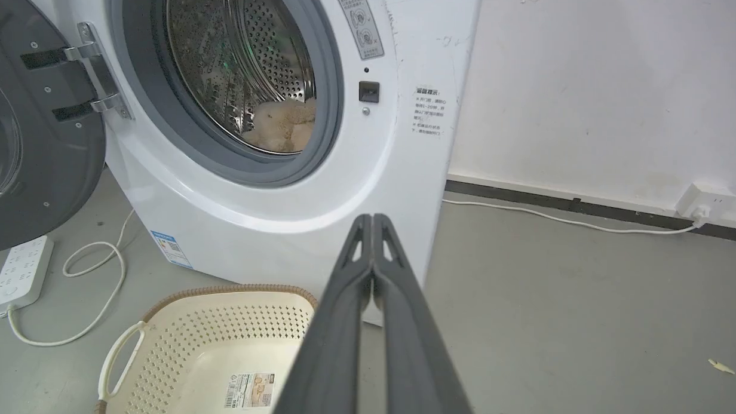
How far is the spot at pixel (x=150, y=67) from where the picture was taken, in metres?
~0.419 metres.
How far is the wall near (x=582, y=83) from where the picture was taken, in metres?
~0.677 metres.
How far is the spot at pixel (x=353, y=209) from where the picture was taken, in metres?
~0.404 metres.
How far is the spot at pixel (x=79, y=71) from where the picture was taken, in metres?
~0.386 metres.
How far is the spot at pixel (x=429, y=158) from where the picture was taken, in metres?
~0.323 metres.
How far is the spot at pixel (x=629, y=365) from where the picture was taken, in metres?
~0.548 metres.
